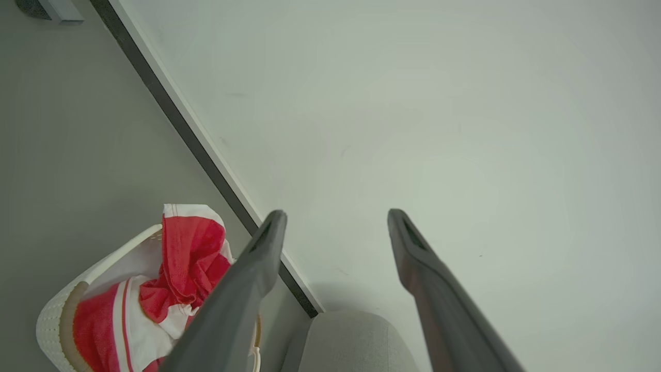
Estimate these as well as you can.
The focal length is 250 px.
Depth reading at pixel [488, 13] in centimeters? Digits only.
Answer:
42.0
Say the depth of pixel [520, 68]. Measure in centimeters. Digits only.
Answer:
45.2
i need the depth for pixel [491, 289]
Measure in centimeters. Digits only.
Answer:
72.8
Tell me the distance from the viewpoint to pixel [189, 72]. Measure in centimeters. Digits only.
Answer:
54.8
Give me the range from the camera to pixel [562, 156]. Measure in centimeters. Digits only.
Answer:
51.5
